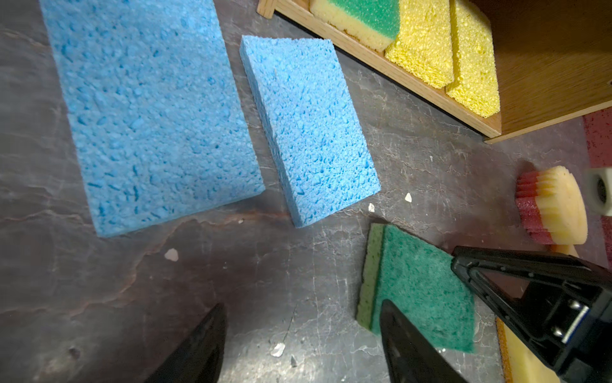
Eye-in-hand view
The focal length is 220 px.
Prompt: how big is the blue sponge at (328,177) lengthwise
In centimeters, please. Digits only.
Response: 12.1

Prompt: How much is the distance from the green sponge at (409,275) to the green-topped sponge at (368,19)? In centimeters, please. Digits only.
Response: 18.4

